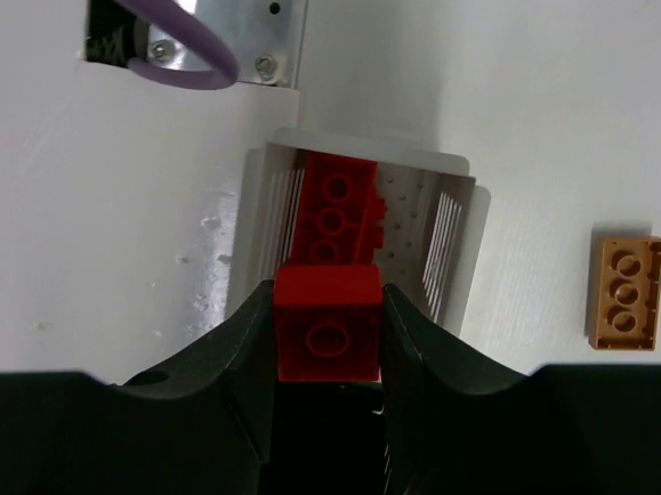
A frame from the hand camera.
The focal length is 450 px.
Query: Which way should a wrist camera swing, left or right, to re-center its view from the red brick at column 330, row 341 to the brown-orange brick at column 623, row 292?
Result: right
Query: Does nudging the red brick at column 330, row 341 toward the left edge of the picture mean closing in on the brown-orange brick at column 623, row 292 sideways?
Result: no
Query: Does the red brick at column 330, row 341 miss out on being the less distant of it and the brown-orange brick at column 623, row 292 from the lens?
Result: no
Query: To get the brown-orange brick at column 623, row 292 sharp after focusing on the red brick at column 330, row 341, would the focus have to move farther out?
Result: yes
